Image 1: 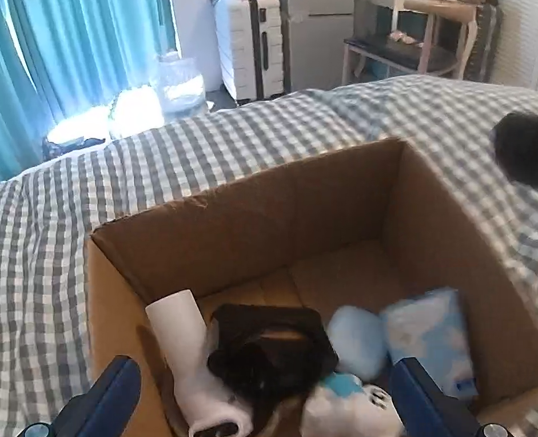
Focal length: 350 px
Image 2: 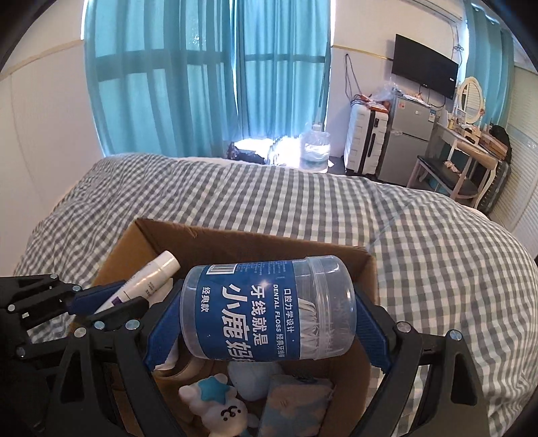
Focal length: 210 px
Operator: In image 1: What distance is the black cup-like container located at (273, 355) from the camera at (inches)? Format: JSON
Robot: {"value_in": 7.3}
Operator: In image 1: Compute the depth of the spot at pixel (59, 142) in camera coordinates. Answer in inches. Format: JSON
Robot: {"value_in": 66.6}
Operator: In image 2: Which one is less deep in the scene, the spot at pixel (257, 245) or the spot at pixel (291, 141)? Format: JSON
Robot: {"value": "spot at pixel (257, 245)"}
